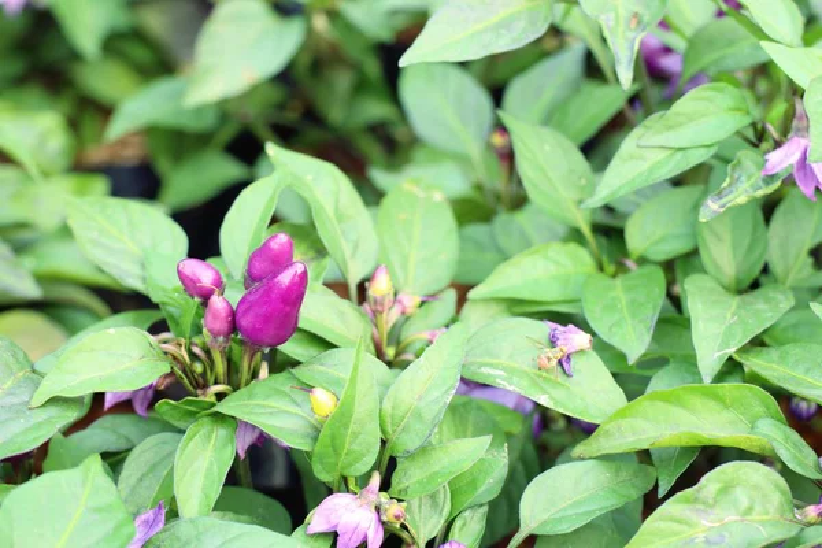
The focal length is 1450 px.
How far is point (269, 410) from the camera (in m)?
0.32
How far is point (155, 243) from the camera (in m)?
0.38
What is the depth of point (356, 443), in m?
0.31
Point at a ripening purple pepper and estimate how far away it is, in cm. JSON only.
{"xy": [273, 307], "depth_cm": 31.7}
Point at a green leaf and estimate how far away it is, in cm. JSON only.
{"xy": [685, 419], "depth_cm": 32.7}
